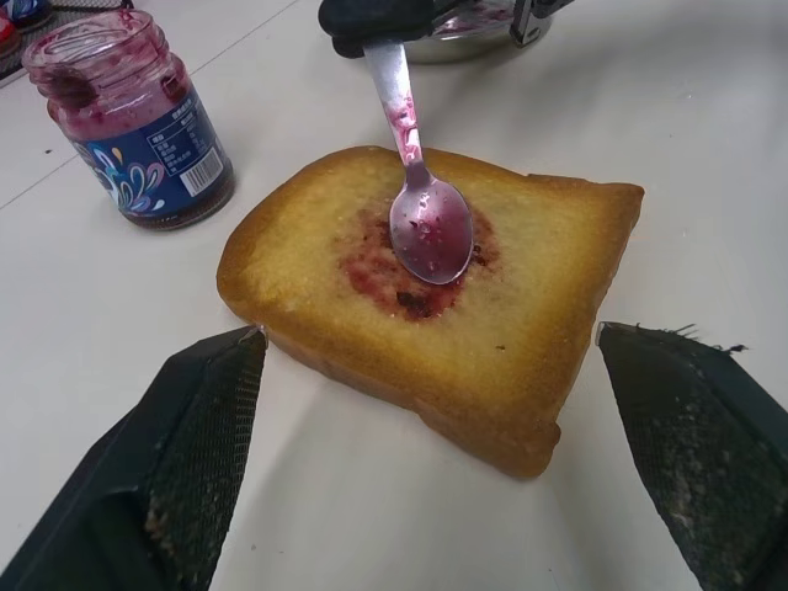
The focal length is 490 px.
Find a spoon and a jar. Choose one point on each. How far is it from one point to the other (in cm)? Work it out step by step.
Spoon: at (431, 224), depth ≈ 16.2 cm
Jar: at (124, 104), depth ≈ 18.2 cm
Difference in the image plane ≈ 12.5 cm
Depth difference = 18.2 - 16.2 = 2.0 cm
Straight-line distance = sqrt(difference in the image plane^2 + depth difference^2) = sqrt(12.5^2 + 2.0^2) = 12.7 cm
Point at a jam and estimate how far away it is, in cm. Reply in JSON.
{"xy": [371, 265], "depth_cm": 16.8}
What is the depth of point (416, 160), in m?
0.171
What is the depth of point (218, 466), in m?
0.072
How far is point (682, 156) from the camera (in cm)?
20.7
